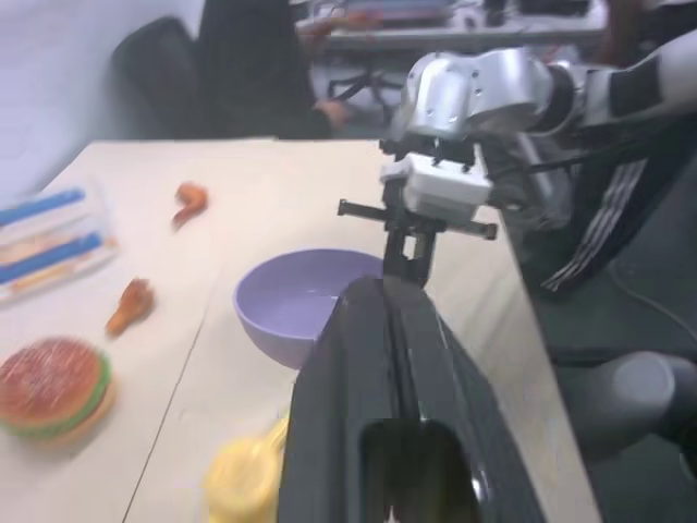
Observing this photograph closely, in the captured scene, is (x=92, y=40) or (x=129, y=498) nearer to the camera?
(x=129, y=498)

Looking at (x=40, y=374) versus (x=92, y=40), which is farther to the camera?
(x=92, y=40)

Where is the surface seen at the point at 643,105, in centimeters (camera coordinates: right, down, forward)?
(25.4, -13.6, 36.2)

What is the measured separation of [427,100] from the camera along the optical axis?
0.955ft

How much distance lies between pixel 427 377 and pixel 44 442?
407 millimetres

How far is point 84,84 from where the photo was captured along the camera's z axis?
0.833 metres

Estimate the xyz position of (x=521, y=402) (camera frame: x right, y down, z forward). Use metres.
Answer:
(0.158, 0.126, 0.385)

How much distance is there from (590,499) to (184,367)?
1.191 feet

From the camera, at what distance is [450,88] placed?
294 millimetres

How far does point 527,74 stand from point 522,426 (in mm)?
283

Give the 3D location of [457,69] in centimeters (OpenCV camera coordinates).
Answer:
(8.0, -14.0, 30.6)

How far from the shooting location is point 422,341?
0.223ft

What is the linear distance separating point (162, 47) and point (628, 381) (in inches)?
39.70

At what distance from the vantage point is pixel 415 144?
295 mm

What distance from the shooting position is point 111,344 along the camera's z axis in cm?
44.0

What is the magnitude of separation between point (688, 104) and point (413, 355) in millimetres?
417

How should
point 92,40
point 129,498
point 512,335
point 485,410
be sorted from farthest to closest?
point 92,40, point 512,335, point 129,498, point 485,410

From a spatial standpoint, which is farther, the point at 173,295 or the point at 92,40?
the point at 92,40

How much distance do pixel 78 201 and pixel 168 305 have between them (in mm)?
305

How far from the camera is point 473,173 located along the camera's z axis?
0.901 feet

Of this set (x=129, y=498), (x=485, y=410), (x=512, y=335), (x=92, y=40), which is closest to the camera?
(x=485, y=410)

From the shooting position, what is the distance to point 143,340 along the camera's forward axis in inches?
17.38

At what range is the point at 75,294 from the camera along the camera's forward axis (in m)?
0.503
